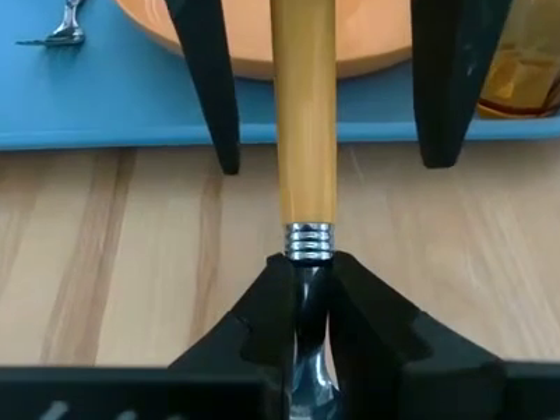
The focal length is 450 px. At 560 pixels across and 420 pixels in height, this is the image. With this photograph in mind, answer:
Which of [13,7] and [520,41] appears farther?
[13,7]

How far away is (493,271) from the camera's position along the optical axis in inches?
7.69

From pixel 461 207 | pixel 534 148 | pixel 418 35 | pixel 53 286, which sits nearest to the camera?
pixel 418 35

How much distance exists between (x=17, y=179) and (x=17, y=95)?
65mm

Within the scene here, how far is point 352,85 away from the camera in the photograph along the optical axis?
0.847 ft

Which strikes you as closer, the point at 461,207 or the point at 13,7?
the point at 461,207

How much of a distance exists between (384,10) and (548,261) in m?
0.18

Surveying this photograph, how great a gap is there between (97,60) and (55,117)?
0.05 meters

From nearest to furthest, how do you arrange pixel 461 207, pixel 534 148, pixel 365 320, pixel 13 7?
pixel 365 320
pixel 461 207
pixel 534 148
pixel 13 7

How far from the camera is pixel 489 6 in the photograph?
0.08 meters

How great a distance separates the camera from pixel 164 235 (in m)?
0.20

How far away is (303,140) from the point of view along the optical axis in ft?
0.33

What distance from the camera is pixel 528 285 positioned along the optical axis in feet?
0.63

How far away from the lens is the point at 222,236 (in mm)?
204

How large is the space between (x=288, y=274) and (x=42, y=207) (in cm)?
16.6

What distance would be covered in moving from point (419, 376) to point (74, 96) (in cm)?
25.6

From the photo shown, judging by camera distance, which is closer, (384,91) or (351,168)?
(351,168)

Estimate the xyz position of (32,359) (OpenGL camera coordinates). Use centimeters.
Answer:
(-9.6, -5.8, -17.2)

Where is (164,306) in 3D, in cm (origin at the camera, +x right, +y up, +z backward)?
(-4.8, -3.9, -18.5)

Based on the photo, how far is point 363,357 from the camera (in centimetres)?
7.1

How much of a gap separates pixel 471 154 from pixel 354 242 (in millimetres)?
81

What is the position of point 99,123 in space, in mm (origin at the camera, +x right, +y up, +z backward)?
(-99, 48, -243)

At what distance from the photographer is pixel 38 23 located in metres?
0.30
